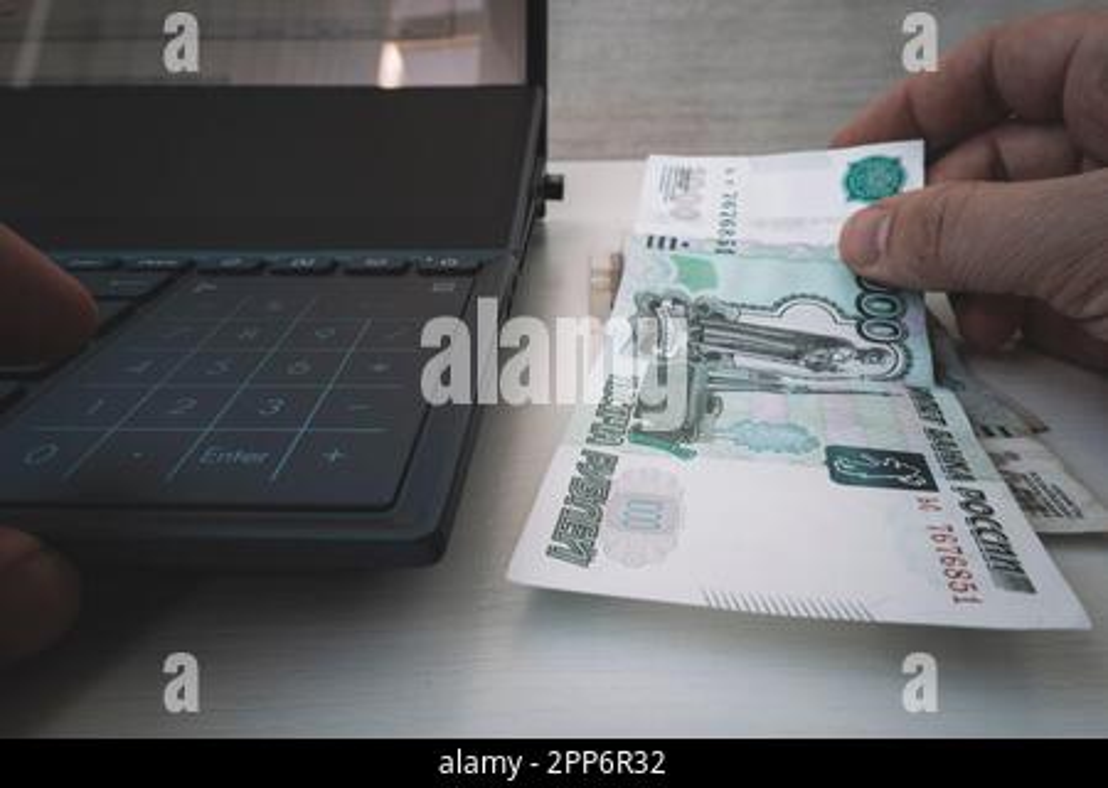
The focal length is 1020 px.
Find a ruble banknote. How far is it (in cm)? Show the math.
Location: (781, 424)
Opposite edges: (638, 222), (929, 621)
Size in pixels = sqrt((929 - 638)^2 + (621 - 222)^2) = 494 px
True size ≈ 8.5 cm
Depth = focal length * true size / size in pixels = 1020 * 8.5 / 494 = 17.6 cm
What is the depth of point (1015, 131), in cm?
25.7
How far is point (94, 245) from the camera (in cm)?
20.3
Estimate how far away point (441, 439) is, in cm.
14.2
